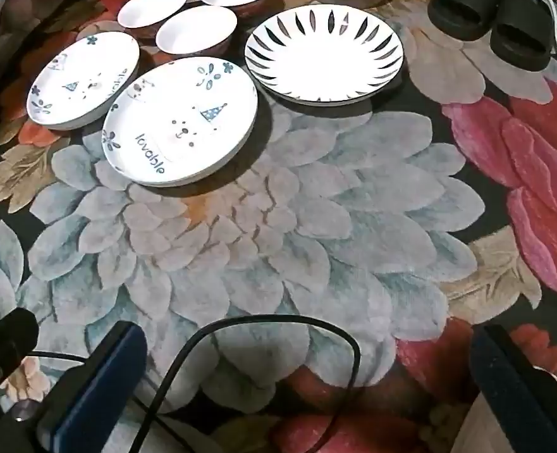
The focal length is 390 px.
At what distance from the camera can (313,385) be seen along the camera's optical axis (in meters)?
0.310

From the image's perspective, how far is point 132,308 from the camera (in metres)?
0.355

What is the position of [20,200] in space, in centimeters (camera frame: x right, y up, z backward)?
(-34.0, 3.3, -42.9)

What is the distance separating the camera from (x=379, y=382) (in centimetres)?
30.5

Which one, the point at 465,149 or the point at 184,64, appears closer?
the point at 465,149

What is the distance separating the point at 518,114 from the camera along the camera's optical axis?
16.22 inches

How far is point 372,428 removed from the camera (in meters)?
0.288

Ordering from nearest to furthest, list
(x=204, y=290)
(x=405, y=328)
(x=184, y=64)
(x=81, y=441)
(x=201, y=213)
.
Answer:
1. (x=81, y=441)
2. (x=405, y=328)
3. (x=204, y=290)
4. (x=201, y=213)
5. (x=184, y=64)

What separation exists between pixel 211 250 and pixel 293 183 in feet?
0.353

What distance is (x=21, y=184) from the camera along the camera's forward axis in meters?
0.440

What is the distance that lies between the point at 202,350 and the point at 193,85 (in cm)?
31.9

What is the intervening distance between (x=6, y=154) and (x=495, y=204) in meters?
0.652

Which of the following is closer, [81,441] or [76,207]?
[81,441]

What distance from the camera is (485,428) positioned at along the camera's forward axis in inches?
9.89

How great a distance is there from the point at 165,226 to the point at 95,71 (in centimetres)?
30.4

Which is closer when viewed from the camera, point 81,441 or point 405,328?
point 81,441

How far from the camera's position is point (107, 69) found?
50.3 cm

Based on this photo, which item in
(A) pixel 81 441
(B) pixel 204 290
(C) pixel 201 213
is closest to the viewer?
(A) pixel 81 441

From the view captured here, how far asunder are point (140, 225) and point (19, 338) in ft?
0.913

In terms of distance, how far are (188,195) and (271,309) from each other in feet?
0.501

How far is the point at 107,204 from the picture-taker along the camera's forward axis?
0.409 meters

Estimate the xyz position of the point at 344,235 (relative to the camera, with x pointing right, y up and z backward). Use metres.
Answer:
(0.063, -0.008, -0.366)

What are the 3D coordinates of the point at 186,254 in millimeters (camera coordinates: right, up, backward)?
(-90, -27, -372)
